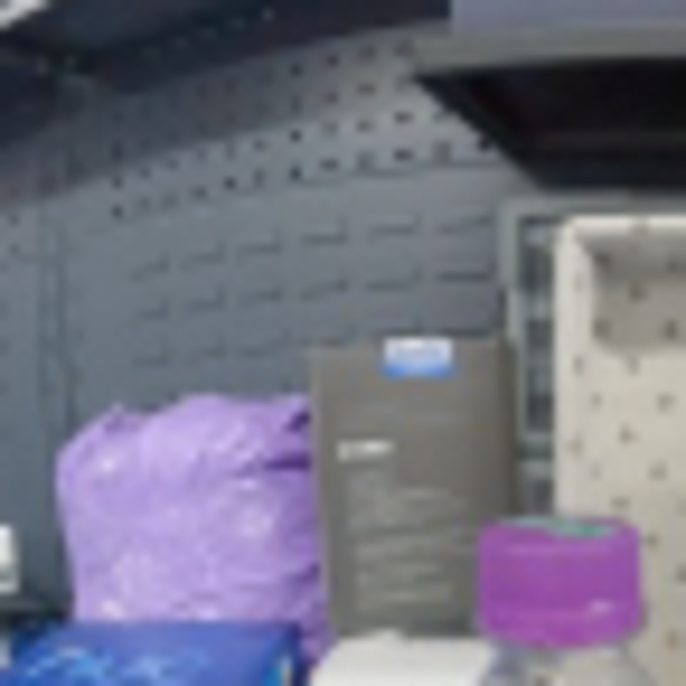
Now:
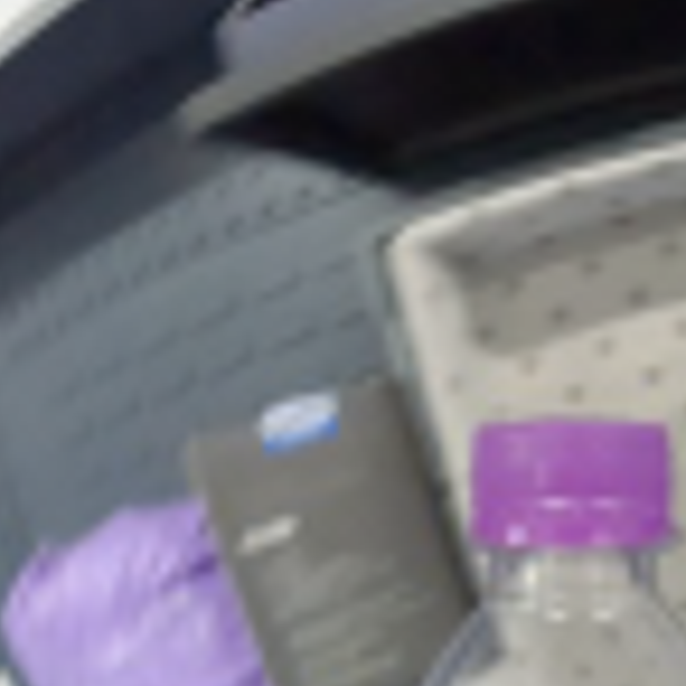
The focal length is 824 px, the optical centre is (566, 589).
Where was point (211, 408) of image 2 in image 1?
[297, 321]
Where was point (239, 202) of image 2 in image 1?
[378, 138]
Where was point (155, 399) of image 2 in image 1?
[241, 299]
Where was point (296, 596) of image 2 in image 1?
[374, 511]
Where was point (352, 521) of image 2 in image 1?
[440, 458]
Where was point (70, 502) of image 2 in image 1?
[125, 374]
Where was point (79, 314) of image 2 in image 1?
[188, 199]
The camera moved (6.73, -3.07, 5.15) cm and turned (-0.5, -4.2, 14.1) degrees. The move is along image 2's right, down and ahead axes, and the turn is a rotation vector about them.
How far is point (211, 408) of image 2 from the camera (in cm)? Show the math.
Same point in image 1: (297, 321)
Lens distortion: too large to triangulate
Depth by eye ≈ 70.6 cm
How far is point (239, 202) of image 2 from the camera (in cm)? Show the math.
Same point in image 1: (378, 138)
Lens distortion: too large to triangulate
Depth by eye ≈ 63.8 cm
